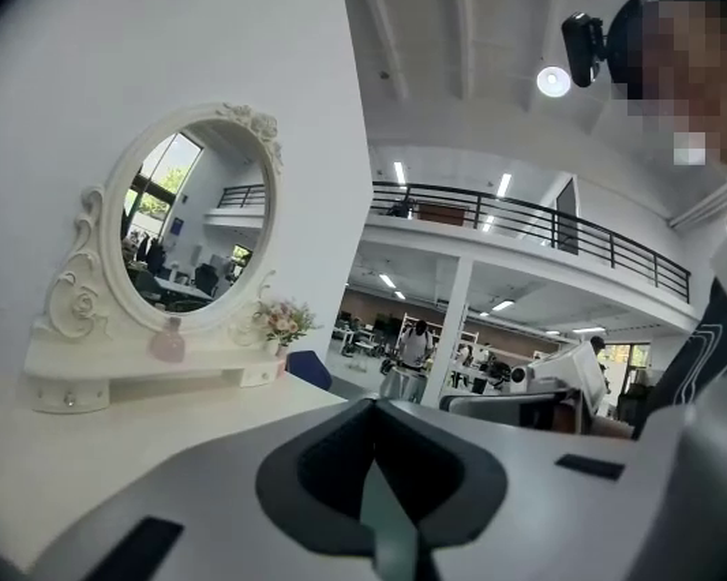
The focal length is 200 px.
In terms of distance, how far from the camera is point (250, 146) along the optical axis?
21.68 inches

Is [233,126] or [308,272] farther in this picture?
[308,272]

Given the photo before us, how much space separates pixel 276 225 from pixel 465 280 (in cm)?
279.7

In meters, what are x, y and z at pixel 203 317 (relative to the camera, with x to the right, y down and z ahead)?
(-0.486, 0.077, 0.533)

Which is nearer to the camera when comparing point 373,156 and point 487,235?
point 487,235

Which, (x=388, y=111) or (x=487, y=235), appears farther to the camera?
(x=388, y=111)

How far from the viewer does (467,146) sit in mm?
3761

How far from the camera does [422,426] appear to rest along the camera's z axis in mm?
77

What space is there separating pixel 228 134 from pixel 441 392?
128.74 inches

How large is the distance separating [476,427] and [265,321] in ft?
2.495

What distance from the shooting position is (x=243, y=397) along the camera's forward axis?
53.0 cm

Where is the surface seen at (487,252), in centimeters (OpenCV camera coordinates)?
(188.6, -58.7, 284.2)

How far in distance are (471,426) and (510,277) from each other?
390.8 cm

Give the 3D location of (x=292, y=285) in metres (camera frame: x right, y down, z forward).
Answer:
(-0.322, -0.023, 0.906)

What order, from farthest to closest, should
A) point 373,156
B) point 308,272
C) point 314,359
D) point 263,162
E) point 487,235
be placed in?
1. point 373,156
2. point 487,235
3. point 314,359
4. point 308,272
5. point 263,162

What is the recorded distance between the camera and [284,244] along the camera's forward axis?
31.13 inches

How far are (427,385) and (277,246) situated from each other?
2.762m

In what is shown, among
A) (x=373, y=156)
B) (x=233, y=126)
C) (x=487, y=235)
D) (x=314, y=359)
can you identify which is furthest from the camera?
(x=373, y=156)

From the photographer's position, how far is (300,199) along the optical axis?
0.815 meters

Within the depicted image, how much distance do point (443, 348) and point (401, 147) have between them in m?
4.541

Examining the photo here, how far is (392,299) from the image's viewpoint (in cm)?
659.0

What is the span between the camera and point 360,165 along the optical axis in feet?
4.165

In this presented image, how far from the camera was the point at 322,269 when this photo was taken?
1.138 m
